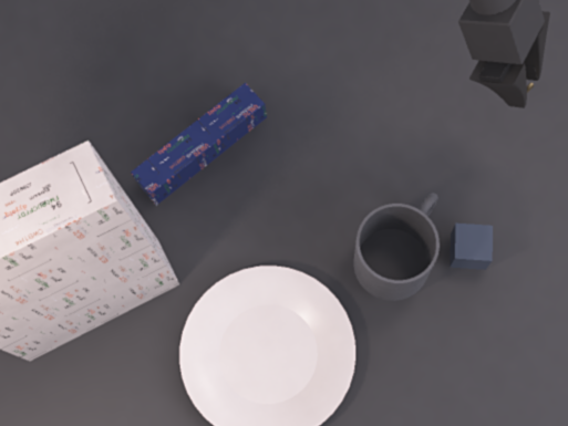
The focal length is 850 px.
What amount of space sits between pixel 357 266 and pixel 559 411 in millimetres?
264

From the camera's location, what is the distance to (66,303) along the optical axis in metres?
0.834

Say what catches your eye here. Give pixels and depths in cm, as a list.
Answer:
- plate (267, 354): 93.0 cm
- block (471, 246): 91.9 cm
- box (199, 144): 96.9 cm
- mug (396, 249): 95.9 cm

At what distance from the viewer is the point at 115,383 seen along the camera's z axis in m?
0.933

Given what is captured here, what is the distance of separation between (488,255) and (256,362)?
0.914ft

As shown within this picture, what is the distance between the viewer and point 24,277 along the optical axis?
72.2 centimetres

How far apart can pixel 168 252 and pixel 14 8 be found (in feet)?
1.275

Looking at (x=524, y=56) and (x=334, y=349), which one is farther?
(x=334, y=349)

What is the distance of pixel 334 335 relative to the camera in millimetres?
924

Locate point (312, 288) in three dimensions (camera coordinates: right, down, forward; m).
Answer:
(0.032, 0.083, 0.938)

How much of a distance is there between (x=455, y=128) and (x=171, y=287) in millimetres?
382

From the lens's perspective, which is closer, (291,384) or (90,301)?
(90,301)

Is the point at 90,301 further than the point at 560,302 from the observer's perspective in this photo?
No

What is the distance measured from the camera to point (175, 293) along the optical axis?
3.148 ft

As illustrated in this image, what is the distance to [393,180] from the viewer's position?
988 millimetres

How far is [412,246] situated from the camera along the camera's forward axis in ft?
3.146

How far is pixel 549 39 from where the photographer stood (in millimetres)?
1034

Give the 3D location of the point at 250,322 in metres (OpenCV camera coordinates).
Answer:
(-0.037, 0.122, 0.942)
